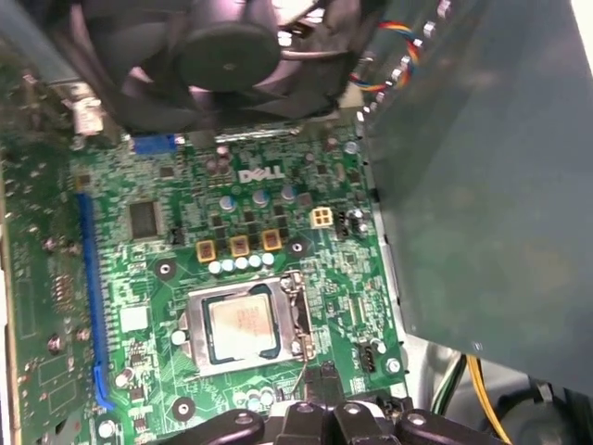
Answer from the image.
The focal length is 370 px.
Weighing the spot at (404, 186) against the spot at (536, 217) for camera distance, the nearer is the spot at (536, 217).
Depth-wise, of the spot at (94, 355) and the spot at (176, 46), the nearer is the spot at (176, 46).
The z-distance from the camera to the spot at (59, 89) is 7 in.
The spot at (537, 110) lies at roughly 4 in from the camera.
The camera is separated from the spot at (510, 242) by 5 in.
